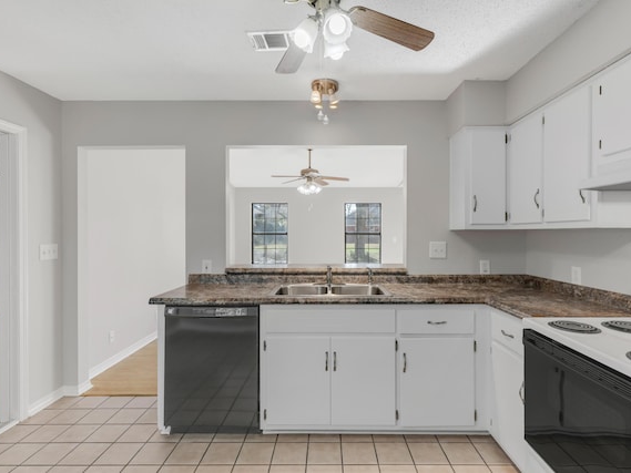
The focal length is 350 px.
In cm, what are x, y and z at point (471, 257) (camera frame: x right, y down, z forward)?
(124, 17, 271)

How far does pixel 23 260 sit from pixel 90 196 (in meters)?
0.93

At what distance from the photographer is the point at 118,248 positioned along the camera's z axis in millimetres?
3578

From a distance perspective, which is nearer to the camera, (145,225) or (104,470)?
(104,470)

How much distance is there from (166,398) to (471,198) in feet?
7.89

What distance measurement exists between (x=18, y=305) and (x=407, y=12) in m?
3.04

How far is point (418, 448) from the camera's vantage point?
2052mm

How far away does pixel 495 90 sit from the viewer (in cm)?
244

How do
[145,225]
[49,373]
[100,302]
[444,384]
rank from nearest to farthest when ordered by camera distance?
[444,384] < [49,373] < [100,302] < [145,225]

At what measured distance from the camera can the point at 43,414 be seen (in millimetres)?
2495

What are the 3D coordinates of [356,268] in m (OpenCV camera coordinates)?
(0.33, 0.26, 2.75)

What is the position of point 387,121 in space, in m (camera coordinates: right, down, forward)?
(0.58, -0.92, 2.74)

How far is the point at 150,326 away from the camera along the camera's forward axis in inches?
164

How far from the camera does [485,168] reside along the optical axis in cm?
241

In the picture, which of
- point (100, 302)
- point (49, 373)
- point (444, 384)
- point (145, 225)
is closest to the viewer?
point (444, 384)

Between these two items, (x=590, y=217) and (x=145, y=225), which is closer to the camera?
(x=590, y=217)

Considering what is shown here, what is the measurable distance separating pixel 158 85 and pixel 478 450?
10.4ft

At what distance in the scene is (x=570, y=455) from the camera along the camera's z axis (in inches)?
49.7

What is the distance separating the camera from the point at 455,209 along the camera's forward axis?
2638 mm

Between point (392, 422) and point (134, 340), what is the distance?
2976mm

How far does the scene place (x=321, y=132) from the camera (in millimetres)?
2754

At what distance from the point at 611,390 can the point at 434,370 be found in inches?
43.4

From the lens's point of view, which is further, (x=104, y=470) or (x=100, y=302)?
(x=100, y=302)
